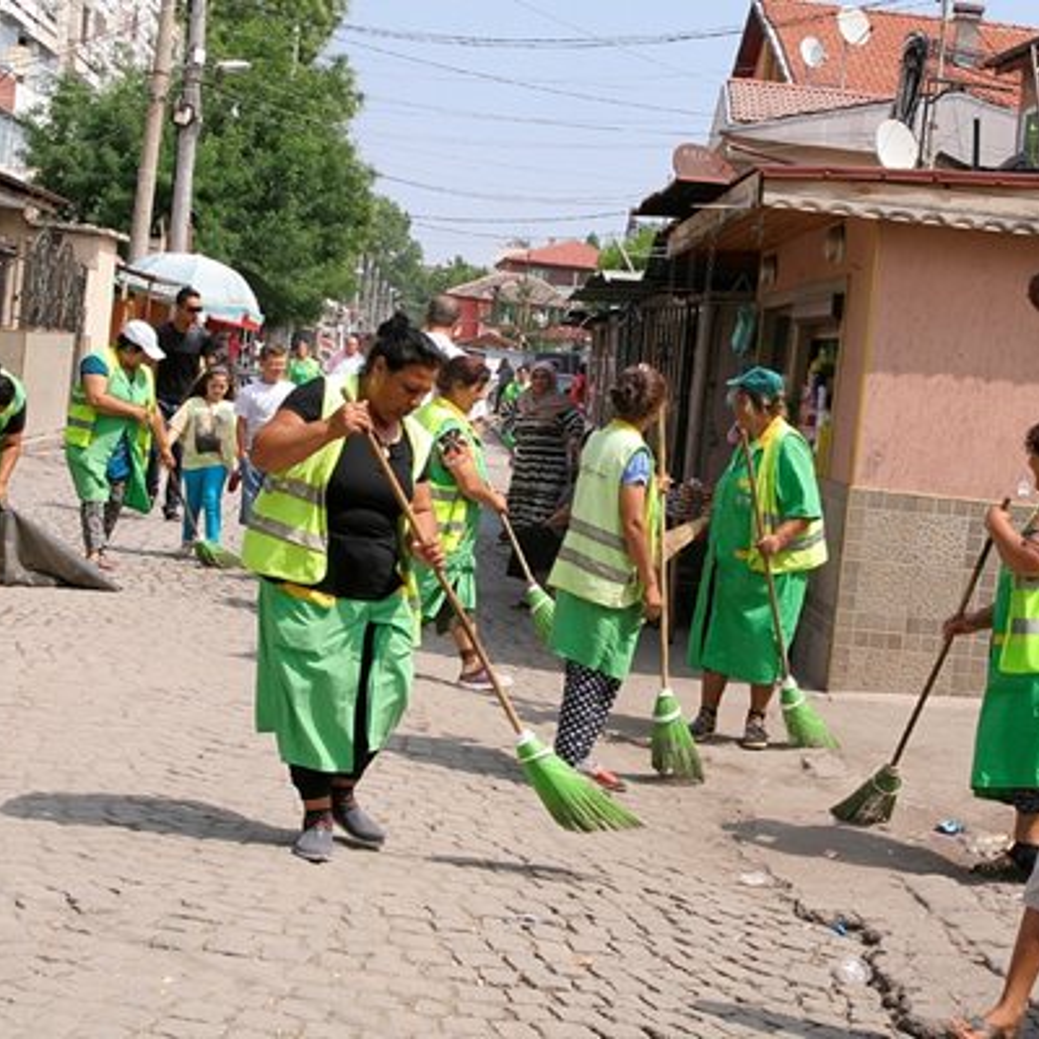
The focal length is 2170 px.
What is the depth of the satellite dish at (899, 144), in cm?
1425.0
